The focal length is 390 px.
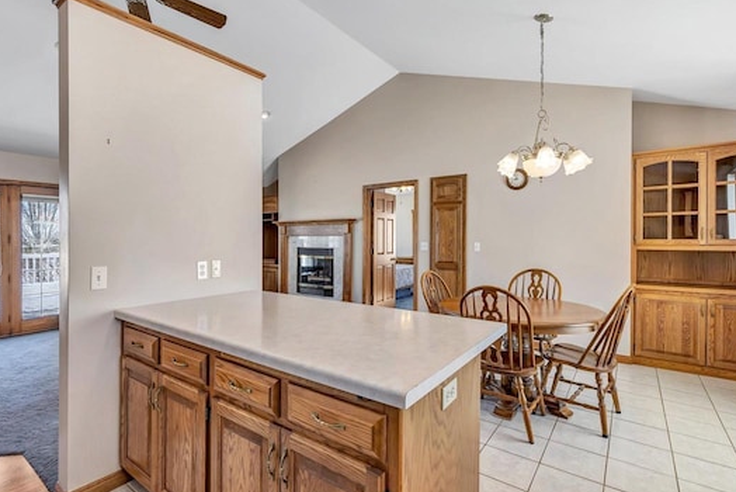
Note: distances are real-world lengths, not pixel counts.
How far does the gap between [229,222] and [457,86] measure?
366cm

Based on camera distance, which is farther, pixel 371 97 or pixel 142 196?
pixel 371 97

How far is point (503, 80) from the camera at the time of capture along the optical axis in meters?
4.50

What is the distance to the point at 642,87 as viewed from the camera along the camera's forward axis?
3724mm

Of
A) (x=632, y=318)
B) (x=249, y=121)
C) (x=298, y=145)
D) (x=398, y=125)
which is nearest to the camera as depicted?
(x=249, y=121)

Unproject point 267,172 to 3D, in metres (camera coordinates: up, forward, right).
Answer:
(1.41, 7.22, -1.93)

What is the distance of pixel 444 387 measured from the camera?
1.19 m

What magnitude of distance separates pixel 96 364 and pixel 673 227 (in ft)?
15.7

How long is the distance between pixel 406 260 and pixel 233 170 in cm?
580

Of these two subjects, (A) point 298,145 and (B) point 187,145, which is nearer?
(B) point 187,145

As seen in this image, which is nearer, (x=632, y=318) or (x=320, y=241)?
(x=632, y=318)

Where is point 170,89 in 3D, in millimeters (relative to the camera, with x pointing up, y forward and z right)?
(878, 2090, -1109)

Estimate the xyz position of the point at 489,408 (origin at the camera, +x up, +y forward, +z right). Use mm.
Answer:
(-1236, 3009, 918)

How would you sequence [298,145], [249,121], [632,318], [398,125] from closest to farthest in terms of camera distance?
[249,121]
[632,318]
[398,125]
[298,145]

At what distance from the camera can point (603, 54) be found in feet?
10.4

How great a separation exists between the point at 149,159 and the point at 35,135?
11.2 feet

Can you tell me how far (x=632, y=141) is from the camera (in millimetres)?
4158

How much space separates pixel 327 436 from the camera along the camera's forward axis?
1.12 m

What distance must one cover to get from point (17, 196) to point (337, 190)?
425 cm

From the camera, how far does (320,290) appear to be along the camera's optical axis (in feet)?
20.7

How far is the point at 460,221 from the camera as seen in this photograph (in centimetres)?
485

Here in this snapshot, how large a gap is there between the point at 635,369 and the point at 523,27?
10.8 feet

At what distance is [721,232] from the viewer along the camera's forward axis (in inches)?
144
